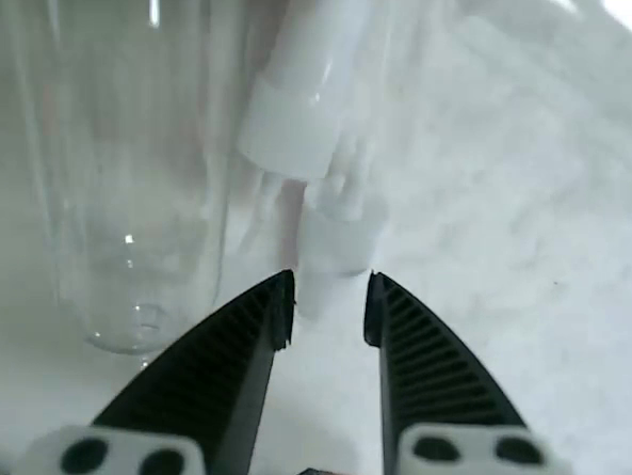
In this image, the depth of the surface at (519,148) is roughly 0.125 meters.
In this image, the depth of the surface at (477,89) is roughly 0.117 meters.
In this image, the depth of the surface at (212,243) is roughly 0.148 meters.
